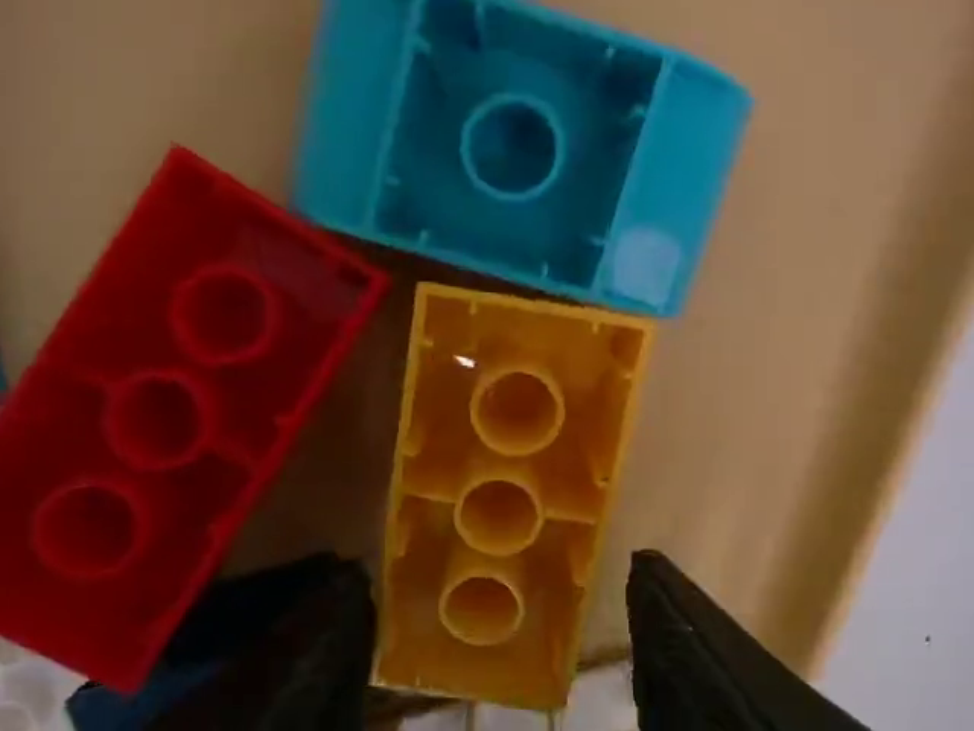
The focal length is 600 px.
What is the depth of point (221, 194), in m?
0.08
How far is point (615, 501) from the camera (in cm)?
11.4
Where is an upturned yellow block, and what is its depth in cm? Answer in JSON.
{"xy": [499, 515], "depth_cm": 9.2}
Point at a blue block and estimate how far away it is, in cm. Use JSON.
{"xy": [512, 148], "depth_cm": 8.2}
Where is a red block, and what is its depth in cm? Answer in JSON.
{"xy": [157, 411], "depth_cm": 7.9}
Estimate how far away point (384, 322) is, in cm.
10.4
